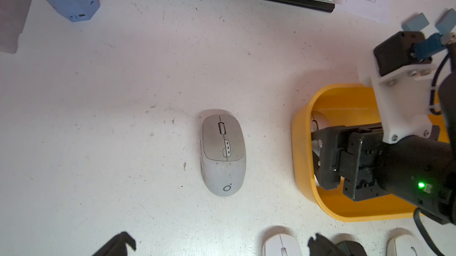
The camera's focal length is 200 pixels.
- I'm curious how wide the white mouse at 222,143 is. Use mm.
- 60 mm.
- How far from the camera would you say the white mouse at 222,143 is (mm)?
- 260 mm.
